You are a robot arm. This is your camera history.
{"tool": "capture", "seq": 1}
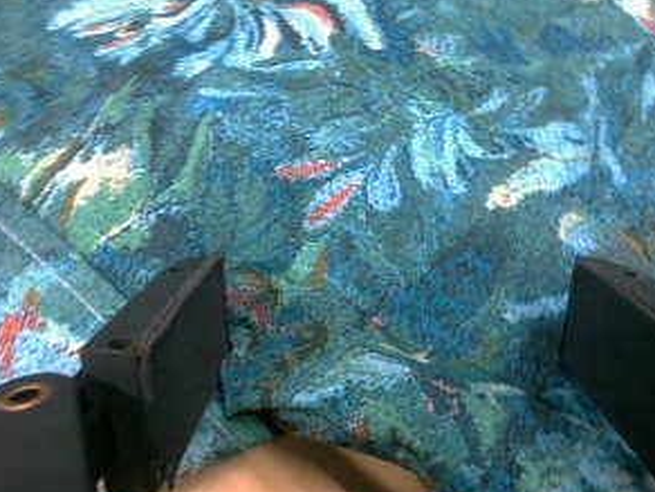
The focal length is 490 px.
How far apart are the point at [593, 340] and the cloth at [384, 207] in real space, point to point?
5.6 cm
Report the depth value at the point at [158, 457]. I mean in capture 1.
6.6 cm
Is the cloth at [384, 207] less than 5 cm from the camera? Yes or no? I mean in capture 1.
no
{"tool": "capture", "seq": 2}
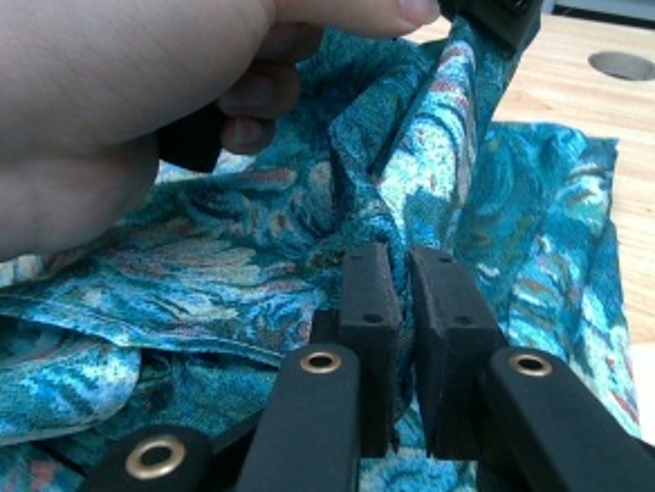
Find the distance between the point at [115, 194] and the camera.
11.1 cm
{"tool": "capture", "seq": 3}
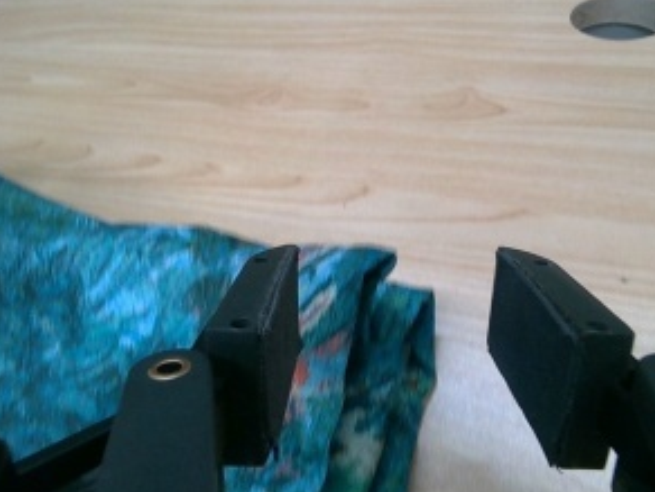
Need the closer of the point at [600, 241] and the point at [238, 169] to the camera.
the point at [600, 241]
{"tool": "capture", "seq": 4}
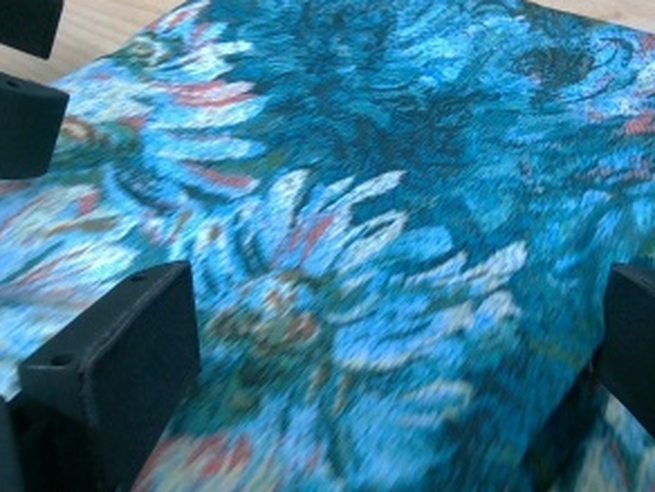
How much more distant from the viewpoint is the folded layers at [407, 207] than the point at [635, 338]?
5.5 cm
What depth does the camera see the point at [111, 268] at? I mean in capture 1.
10.3 cm
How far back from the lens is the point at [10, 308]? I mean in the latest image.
11.9 cm
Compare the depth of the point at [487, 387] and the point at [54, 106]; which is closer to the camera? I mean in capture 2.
the point at [487, 387]
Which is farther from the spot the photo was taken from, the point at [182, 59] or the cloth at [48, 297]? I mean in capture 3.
the point at [182, 59]
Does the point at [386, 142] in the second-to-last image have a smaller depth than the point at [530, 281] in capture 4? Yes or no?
no
